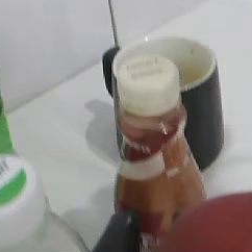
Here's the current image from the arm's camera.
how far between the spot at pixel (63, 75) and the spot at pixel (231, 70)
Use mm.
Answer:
179 mm
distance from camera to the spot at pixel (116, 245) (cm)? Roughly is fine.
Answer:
10 cm
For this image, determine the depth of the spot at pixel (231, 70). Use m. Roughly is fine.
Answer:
0.53 m
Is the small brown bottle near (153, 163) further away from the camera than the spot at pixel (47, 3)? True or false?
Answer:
false
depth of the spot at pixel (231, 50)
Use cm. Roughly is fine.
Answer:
56 cm
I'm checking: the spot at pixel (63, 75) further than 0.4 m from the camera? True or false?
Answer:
true
